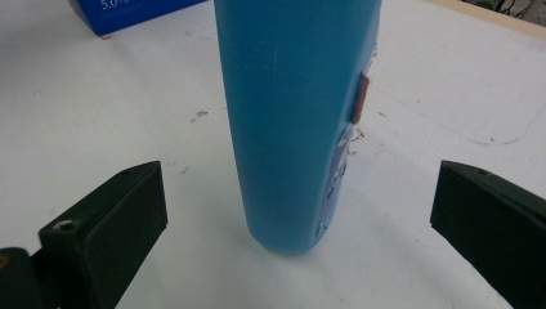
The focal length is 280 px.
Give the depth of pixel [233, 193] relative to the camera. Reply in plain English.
Roughly 18.9 centimeters.
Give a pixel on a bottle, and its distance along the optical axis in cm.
[292, 121], 8.5 centimeters
